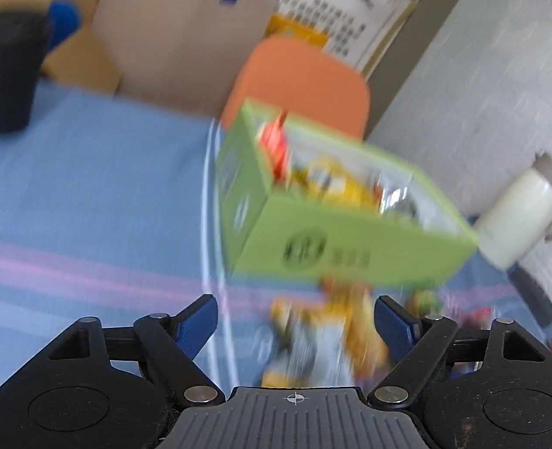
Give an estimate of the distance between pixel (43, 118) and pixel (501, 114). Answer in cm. roughly 99.2 cm
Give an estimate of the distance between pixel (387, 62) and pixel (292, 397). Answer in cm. roughly 121.8 cm
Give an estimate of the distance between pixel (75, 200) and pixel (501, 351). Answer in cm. roughly 29.6 cm
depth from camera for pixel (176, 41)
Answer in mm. roughly 650 mm
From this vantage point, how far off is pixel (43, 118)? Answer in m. roughly 0.291 m
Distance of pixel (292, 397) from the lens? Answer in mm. roughly 60 mm
